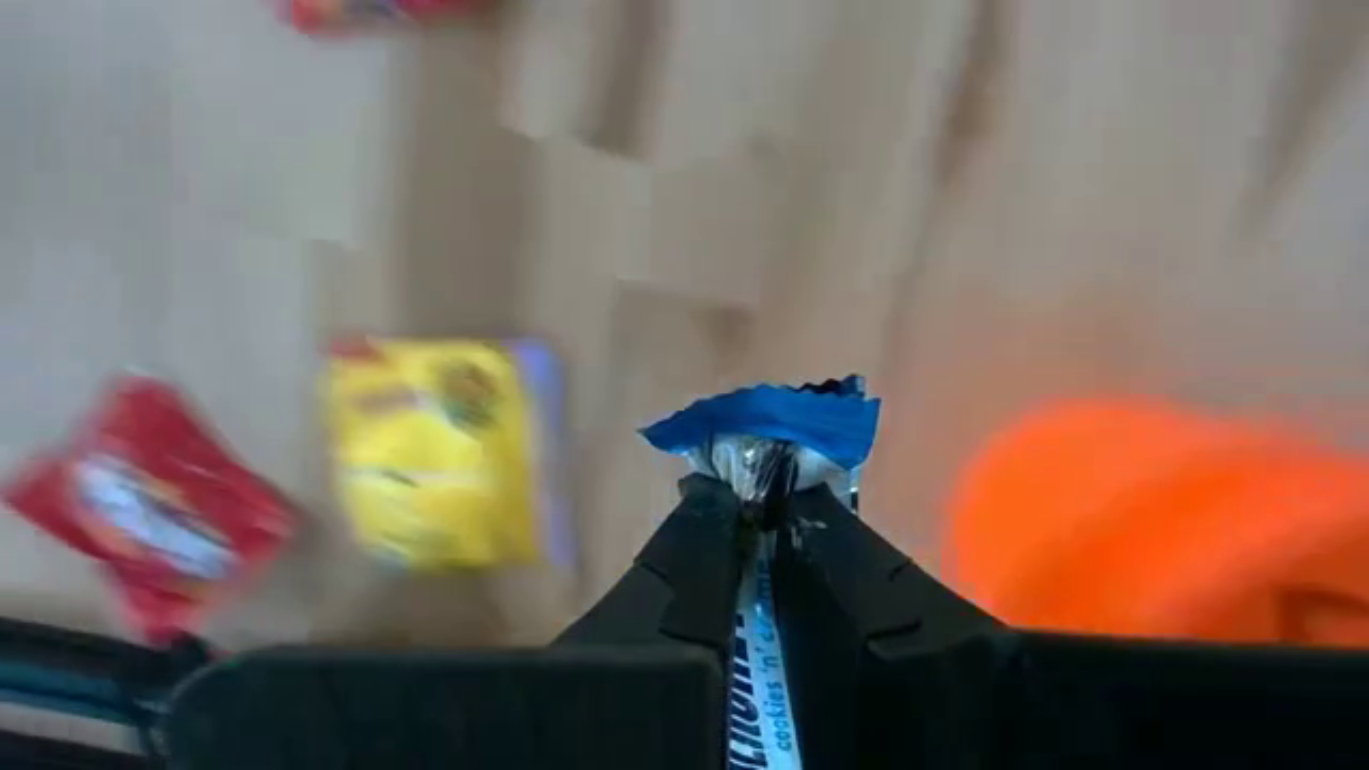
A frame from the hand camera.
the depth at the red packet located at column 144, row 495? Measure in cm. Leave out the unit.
25.1

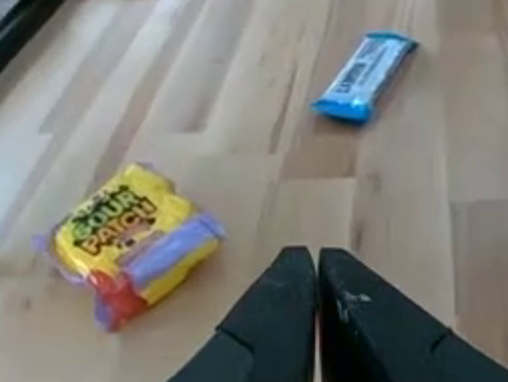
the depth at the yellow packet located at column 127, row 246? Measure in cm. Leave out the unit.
28.8

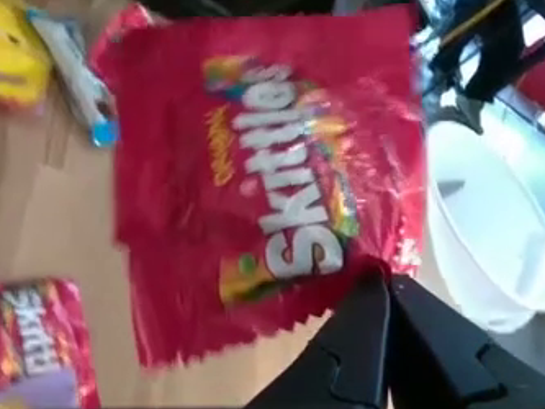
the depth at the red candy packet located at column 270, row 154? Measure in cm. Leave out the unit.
11.8

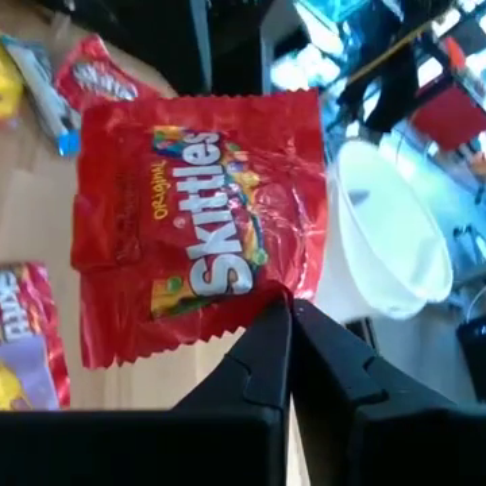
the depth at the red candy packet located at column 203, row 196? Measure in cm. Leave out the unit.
12.2

